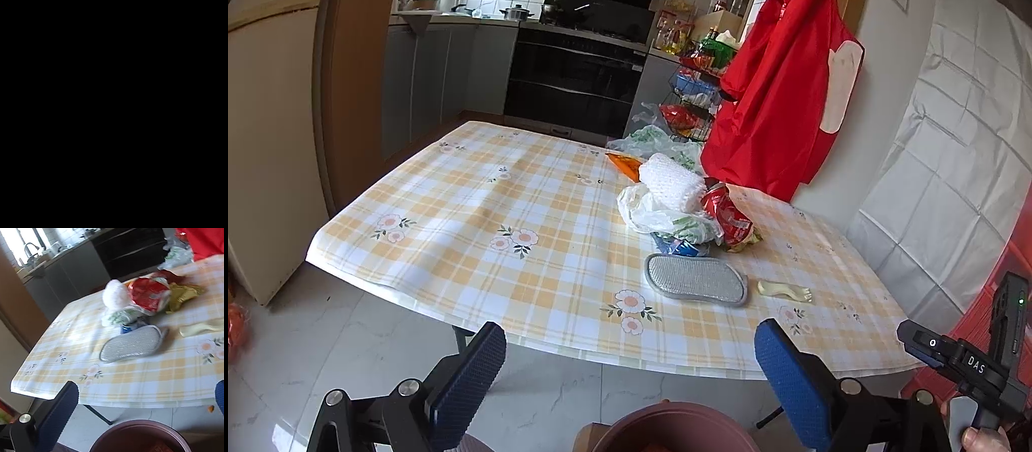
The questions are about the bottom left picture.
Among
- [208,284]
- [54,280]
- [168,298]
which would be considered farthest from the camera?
[54,280]

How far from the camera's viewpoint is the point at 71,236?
2521mm

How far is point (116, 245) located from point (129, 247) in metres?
0.166

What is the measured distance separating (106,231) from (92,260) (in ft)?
1.506

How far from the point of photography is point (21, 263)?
6.777ft

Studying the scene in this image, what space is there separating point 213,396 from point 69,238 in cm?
311.5

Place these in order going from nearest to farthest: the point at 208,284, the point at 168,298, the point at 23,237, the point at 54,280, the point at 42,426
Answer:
the point at 42,426 < the point at 168,298 < the point at 208,284 < the point at 54,280 < the point at 23,237

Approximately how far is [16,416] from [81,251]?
6.868ft

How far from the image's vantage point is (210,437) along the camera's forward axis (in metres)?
0.455

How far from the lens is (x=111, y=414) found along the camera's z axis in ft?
2.924

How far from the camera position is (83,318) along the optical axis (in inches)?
27.57

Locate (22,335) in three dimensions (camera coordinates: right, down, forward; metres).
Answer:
(-0.761, -0.036, 1.309)

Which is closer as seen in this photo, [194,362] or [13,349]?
[194,362]

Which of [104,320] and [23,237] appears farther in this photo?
[23,237]

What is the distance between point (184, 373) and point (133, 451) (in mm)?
313

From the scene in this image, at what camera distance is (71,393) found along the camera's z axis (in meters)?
0.106

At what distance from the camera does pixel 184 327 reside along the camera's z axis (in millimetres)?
349

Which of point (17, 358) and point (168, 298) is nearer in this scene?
point (168, 298)

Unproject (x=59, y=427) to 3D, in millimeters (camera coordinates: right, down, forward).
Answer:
(-32, 49, 86)

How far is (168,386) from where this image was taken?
282 mm

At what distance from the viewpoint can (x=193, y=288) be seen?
43.5cm

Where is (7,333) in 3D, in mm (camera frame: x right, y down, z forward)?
(-877, -44, 1230)

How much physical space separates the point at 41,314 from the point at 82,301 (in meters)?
0.805
